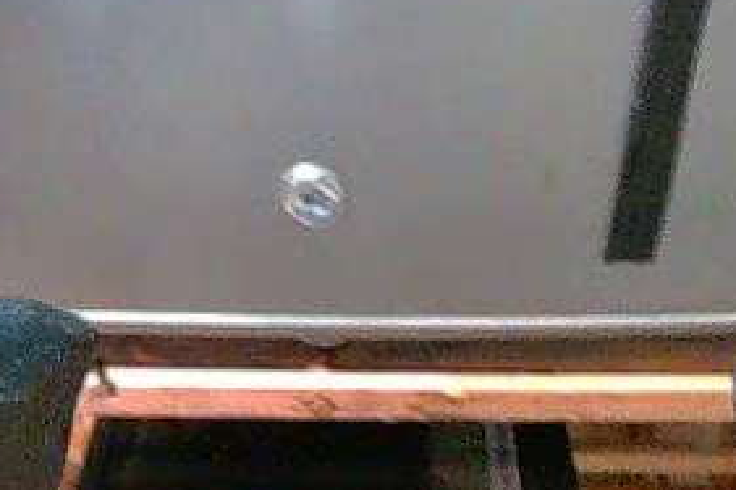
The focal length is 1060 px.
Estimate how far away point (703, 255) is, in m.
0.337
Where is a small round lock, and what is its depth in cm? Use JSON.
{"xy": [312, 189], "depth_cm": 32.7}
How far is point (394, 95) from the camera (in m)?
0.310
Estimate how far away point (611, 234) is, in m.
0.332
